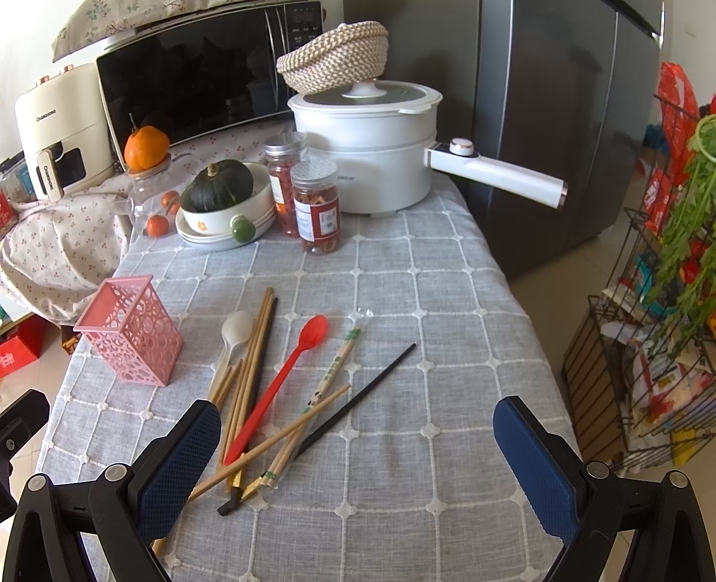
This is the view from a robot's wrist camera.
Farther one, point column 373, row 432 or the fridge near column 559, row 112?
fridge near column 559, row 112
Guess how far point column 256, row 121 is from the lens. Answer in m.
0.609
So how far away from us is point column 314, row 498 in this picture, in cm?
22.7
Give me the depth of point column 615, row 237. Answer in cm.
102.1
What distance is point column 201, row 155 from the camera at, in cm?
58.5
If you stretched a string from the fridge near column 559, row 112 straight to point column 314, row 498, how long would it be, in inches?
29.8
